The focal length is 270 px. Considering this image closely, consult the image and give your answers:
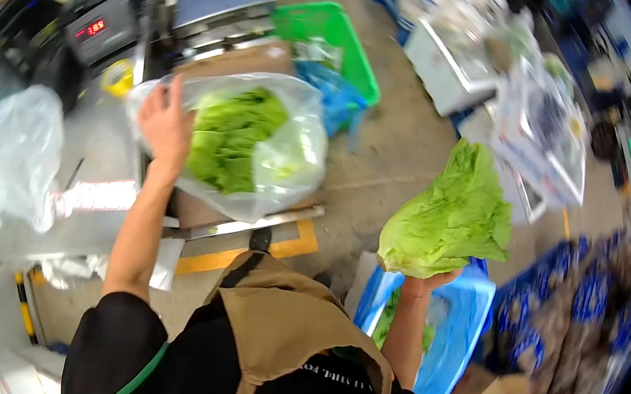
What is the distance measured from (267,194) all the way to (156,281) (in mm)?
770

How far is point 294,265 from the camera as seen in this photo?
4.399 ft

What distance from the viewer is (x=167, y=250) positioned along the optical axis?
0.89 meters

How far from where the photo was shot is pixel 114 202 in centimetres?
53.0

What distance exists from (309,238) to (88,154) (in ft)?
3.46

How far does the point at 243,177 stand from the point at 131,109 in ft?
1.02

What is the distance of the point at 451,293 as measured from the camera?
34.87 inches

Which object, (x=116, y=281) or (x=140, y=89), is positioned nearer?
(x=116, y=281)

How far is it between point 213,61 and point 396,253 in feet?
2.77

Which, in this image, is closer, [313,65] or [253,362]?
[253,362]

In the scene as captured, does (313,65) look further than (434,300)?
Yes

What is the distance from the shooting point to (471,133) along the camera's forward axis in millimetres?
1117

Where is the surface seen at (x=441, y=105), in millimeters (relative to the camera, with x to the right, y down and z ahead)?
(684, -463, 1226)

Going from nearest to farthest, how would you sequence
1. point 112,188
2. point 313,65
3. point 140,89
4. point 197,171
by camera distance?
1. point 140,89
2. point 112,188
3. point 197,171
4. point 313,65

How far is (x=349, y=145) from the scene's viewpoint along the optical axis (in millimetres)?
1352

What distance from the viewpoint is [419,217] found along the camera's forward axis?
1.060ft

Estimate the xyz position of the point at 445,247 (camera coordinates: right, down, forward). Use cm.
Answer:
(17.6, 6.7, 32.2)

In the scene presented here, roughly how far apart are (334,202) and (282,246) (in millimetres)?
350

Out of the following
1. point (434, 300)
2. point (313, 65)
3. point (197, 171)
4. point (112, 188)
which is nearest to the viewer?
point (112, 188)

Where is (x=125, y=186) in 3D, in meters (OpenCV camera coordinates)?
(-0.470, -0.022, 0.538)

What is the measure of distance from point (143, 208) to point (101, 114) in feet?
1.68

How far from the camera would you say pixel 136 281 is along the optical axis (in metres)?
0.31

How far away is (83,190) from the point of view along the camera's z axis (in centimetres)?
50.5
